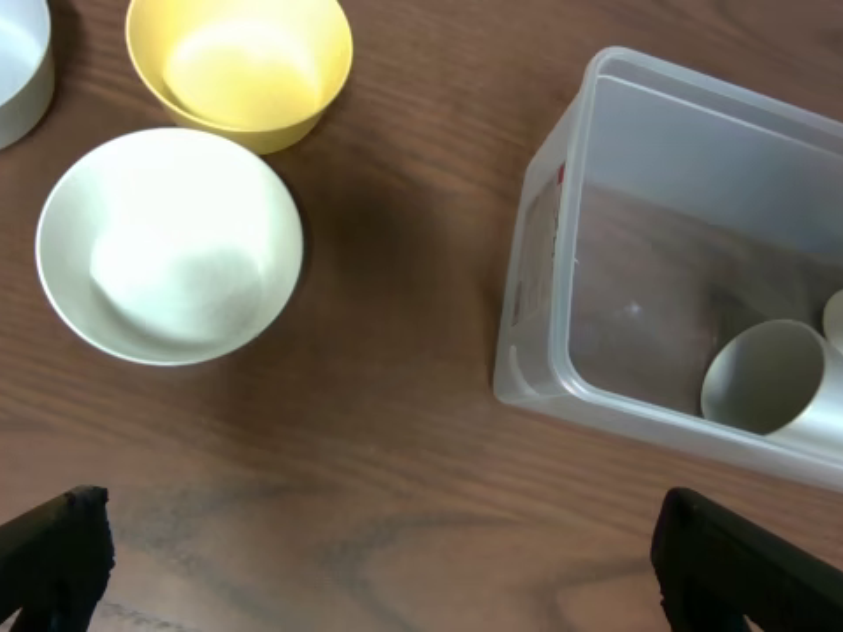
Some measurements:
the white cup at (x=792, y=390) forward offset from the jaw tips along the gripper's axis - 20.3 cm
lateral correction for the white cup at (x=792, y=390) - right
